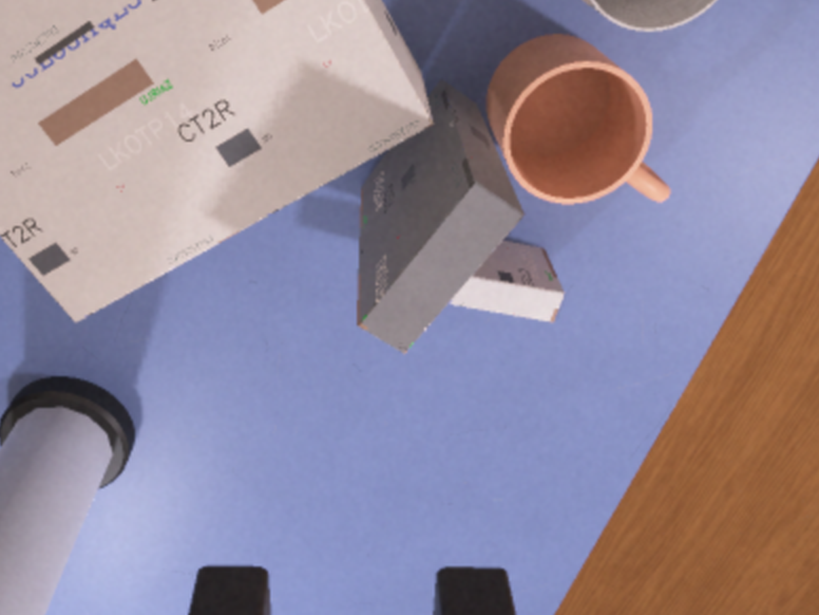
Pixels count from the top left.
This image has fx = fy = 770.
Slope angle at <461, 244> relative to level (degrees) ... 0°
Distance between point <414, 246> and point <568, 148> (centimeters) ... 17.6 cm
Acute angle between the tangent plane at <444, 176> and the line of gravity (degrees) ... 0°
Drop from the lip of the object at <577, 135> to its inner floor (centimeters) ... 6.4 cm
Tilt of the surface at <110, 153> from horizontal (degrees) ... 0°
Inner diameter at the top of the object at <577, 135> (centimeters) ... 6.5 cm
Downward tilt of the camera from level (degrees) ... 59°
